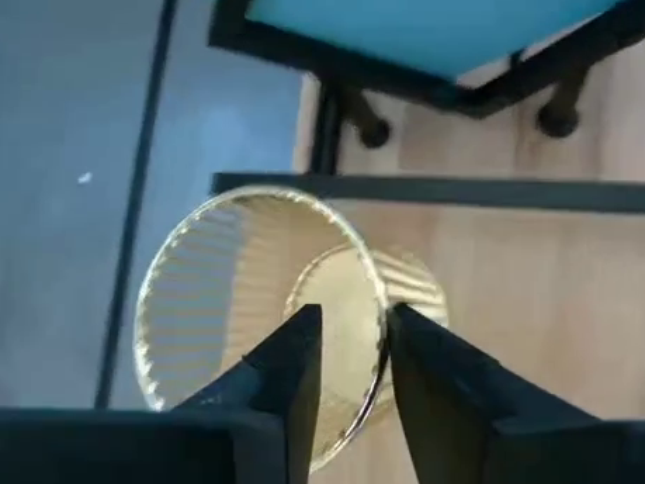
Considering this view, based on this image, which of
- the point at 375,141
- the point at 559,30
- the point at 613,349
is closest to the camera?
the point at 613,349

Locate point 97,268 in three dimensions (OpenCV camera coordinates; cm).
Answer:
(-90.8, 10.5, 181.5)

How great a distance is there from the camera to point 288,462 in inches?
2.45

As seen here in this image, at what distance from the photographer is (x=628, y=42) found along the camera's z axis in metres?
0.243

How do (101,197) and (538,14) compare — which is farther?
(101,197)

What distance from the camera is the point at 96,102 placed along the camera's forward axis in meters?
1.985

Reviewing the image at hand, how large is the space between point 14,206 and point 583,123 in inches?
94.42

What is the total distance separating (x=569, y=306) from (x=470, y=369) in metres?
0.139

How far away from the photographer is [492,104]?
0.328 meters

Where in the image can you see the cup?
[219, 293]

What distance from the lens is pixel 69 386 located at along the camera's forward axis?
176.5 centimetres

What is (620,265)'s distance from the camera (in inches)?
7.16

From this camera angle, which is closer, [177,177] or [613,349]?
[613,349]

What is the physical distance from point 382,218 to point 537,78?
152 millimetres

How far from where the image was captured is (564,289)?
7.41 inches

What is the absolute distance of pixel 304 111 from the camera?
0.442 m

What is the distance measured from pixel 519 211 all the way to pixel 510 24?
12.1cm

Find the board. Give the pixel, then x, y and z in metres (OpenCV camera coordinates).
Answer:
(523, 270), at (0.086, 0.012, 0.196)

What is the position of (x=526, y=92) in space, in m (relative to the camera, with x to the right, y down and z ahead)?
(0.135, -0.099, 0.303)
